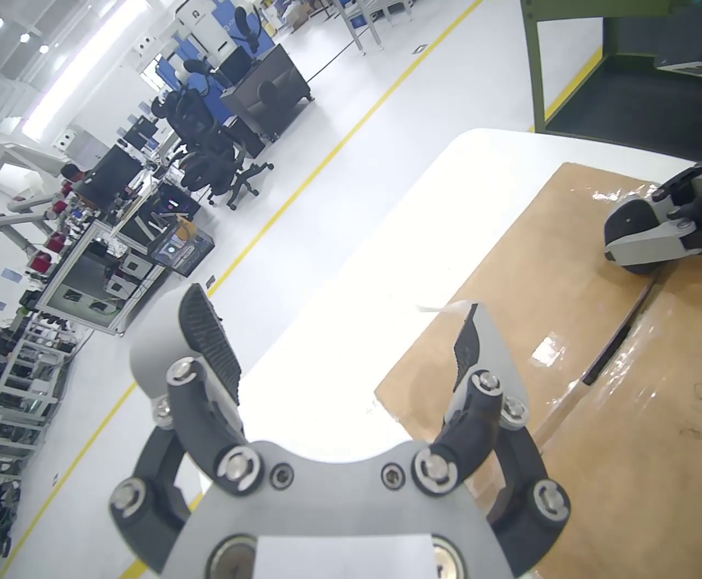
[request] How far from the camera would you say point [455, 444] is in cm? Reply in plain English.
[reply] Somewhere near 6.4 cm.
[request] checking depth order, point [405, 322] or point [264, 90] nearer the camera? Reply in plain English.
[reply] Going with point [405, 322].
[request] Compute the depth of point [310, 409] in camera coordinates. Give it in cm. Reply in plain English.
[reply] 48.0 cm.
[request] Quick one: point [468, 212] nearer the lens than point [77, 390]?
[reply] Yes
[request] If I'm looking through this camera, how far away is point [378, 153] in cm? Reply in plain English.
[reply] Point [378, 153] sits about 186.0 cm away.
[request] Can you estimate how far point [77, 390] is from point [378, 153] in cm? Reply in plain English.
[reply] Roughly 448.0 cm in a straight line.
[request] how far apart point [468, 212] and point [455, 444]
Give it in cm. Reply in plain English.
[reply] approx 50.4 cm
